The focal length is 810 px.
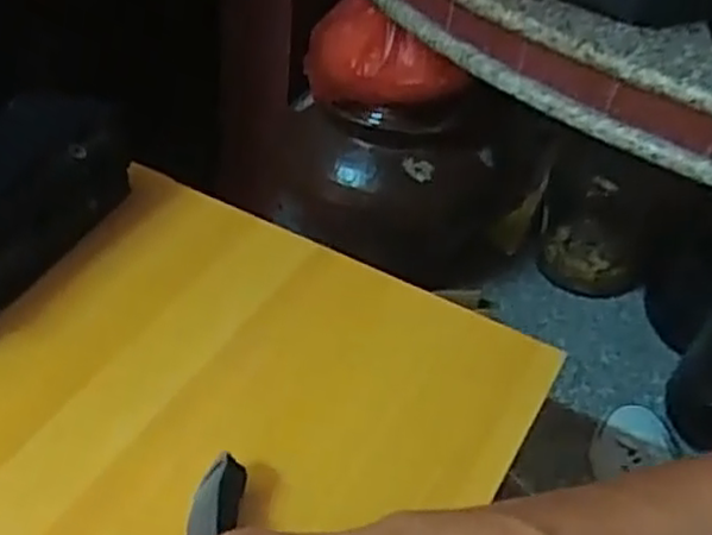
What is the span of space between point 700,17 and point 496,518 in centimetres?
51.5

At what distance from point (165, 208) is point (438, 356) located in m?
0.211

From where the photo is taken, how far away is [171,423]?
1.484 ft

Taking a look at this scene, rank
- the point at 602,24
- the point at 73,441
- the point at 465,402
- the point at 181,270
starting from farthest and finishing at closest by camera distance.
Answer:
the point at 602,24, the point at 181,270, the point at 465,402, the point at 73,441

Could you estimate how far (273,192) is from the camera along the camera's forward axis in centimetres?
109.7

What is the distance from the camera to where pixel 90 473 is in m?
0.418

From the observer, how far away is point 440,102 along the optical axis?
992mm

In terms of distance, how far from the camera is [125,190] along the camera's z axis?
21.44 inches

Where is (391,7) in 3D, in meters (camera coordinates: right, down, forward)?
(0.030, -0.242, 0.793)

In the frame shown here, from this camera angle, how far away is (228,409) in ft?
1.518

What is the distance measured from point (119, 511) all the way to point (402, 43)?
67.8 centimetres

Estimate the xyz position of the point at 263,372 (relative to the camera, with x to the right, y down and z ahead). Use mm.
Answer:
(-56, 63, 480)

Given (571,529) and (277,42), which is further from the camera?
(277,42)

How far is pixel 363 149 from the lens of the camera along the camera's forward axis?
3.369ft

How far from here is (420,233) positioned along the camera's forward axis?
3.689 feet

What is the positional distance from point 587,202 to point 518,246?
119 millimetres

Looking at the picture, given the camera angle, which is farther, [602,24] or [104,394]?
[602,24]

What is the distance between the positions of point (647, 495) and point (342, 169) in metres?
0.760

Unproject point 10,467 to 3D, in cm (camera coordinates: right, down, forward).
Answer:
(-18.2, 10.5, 40.1)

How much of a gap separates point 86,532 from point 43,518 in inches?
0.90

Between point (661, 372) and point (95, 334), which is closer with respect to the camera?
point (95, 334)

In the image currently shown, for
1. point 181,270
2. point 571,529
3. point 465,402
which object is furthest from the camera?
point 181,270

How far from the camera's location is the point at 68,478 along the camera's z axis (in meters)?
0.411
